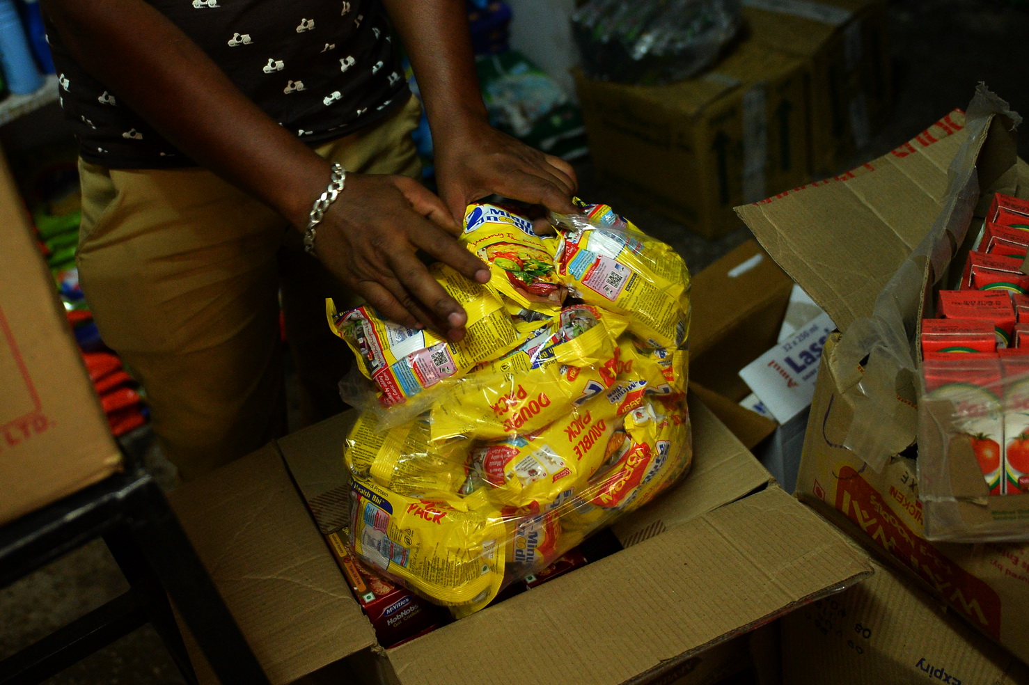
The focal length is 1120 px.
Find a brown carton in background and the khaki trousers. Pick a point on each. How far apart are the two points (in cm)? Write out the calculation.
Brown carton in background: at (703, 137), depth ≈ 184.7 cm
Khaki trousers: at (219, 298), depth ≈ 115.4 cm
Gap in the image plane ≈ 67.9 cm
Depth gap = 184.7 - 115.4 = 69.3 cm
Distance = √(gap in the image plane² + depth gap²) = √(67.9² + 69.3²) = 97.0 cm
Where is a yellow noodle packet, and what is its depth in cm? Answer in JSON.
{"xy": [533, 379], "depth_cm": 95.9}
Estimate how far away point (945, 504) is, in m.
0.91
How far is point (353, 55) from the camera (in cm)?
113.2
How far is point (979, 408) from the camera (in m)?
0.89
